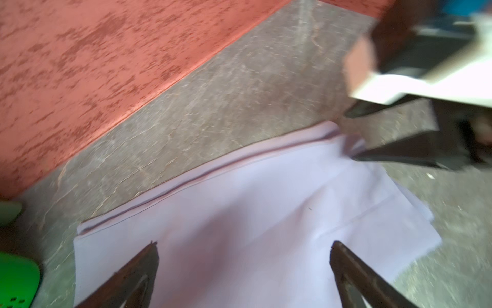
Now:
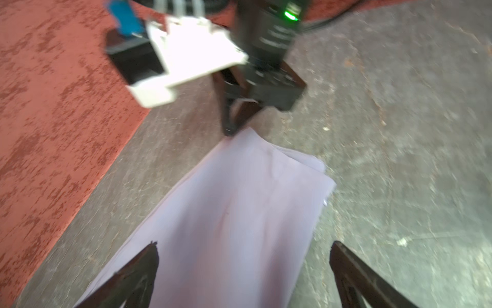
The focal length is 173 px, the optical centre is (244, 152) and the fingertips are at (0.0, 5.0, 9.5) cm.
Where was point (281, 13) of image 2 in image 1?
out of view
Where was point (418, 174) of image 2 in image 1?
out of view
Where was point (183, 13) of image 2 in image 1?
out of view
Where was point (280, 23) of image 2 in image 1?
out of view
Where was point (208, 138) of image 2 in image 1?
[290, 114]
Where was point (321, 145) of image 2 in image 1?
[419, 190]
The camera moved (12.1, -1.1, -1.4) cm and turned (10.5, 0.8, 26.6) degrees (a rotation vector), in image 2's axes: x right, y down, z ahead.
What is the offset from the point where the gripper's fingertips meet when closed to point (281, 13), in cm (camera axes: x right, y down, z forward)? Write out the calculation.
In image 1: out of view, so can't triangulate
Depth ≈ 12.2 cm
Right of the camera ≈ 2.6 cm
Down from the camera ≈ -9.2 cm
Offset = (right, down, depth) - fingertips = (2.6, -9.2, 12.2) - (0.0, 5.0, 9.5) = (2.6, -14.2, 2.7) cm
Between the fingers? no
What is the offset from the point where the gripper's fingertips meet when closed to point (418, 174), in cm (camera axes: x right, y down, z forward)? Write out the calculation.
In image 1: out of view, so can't triangulate
Depth ≈ 17.7 cm
Right of the camera ≈ 17.9 cm
Down from the camera ≈ 2.1 cm
Offset = (right, down, depth) - fingertips = (17.9, 2.1, 17.7) - (0.0, 5.0, 9.5) = (17.9, -2.9, 8.2) cm
Between the fingers? no
